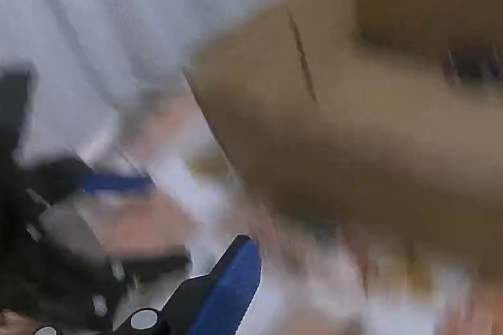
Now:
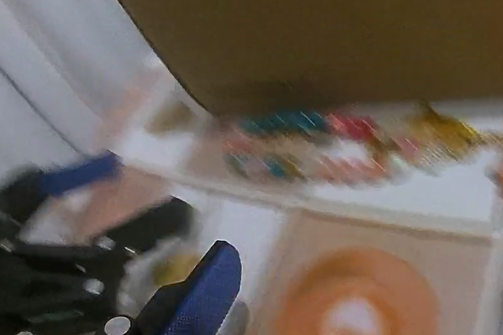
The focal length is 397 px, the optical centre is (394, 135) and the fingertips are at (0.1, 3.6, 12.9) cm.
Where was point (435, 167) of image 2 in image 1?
[399, 303]
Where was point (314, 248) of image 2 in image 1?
[300, 331]
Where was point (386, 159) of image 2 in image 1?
[369, 283]
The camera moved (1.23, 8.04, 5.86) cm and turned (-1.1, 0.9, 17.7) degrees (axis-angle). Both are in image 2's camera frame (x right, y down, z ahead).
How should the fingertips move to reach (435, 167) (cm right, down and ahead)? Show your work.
Same point in image 1: (399, 303)
Lens distortion: too large to triangulate
Depth: about 17.1 cm
Right of the camera = (x - centre x) * depth / focal length = (435 - 394) * 17.1 / 397 = 1.8 cm
Down from the camera = (y - centre y) * depth / focal length = (167 - 135) * 17.1 / 397 = 1.4 cm
From the fingertips = (right, down, depth) - fingertips = (1.8, 1.4, 17.1) - (0.1, 3.6, 12.9) = (1.7, -2.2, 4.2) cm
Would the fingertips close on that exact spot? no
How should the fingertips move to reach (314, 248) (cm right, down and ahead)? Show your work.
Same point in image 1: (300, 331)
Lens distortion: too large to triangulate
Depth: about 16.2 cm
Right of the camera: about -3.4 cm
Down from the camera: about 4.8 cm
From the fingertips = (right, down, depth) - fingertips = (-3.4, 4.8, 16.2) - (0.1, 3.6, 12.9) = (-3.5, 1.2, 3.3) cm
Would the fingertips close on that exact spot? no
